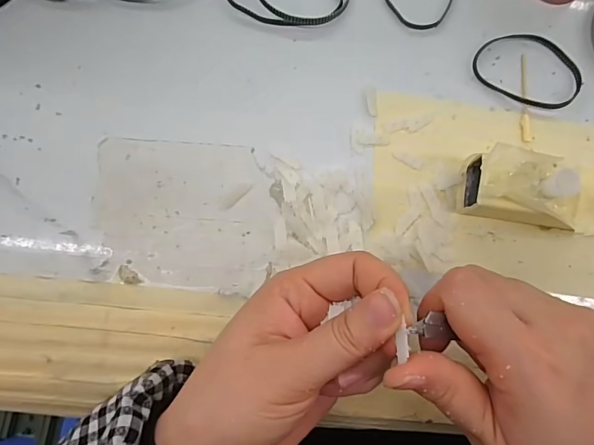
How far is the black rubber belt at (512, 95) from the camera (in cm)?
27.2
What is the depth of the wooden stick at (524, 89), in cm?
27.2
